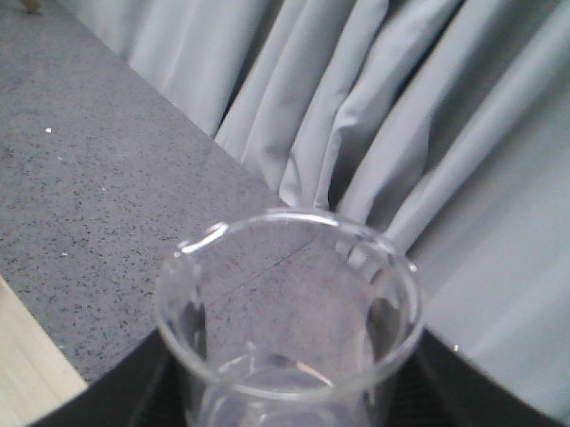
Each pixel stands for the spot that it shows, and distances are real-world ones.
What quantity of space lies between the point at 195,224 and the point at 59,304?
0.158 metres

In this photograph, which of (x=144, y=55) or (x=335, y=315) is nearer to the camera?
(x=335, y=315)

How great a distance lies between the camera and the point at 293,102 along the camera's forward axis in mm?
527

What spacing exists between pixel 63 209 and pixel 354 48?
304 millimetres

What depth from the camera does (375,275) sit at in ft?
0.345

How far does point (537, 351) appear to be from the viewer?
448 mm

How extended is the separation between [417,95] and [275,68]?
0.556ft

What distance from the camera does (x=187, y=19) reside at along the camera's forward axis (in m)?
0.600

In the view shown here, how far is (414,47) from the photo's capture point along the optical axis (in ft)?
1.379

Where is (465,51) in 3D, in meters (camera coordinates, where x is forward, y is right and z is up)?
(0.399, 0.156, 0.140)

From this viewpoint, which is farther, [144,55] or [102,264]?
[144,55]

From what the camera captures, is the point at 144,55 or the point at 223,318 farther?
the point at 144,55

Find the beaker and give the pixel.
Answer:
(287, 312)

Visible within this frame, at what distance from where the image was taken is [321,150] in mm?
507

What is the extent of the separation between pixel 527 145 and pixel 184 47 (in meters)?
0.423

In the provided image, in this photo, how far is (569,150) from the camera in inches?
16.20

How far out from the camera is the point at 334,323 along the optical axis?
117 millimetres

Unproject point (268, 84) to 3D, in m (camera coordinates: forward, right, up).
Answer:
(0.526, -0.018, 0.147)
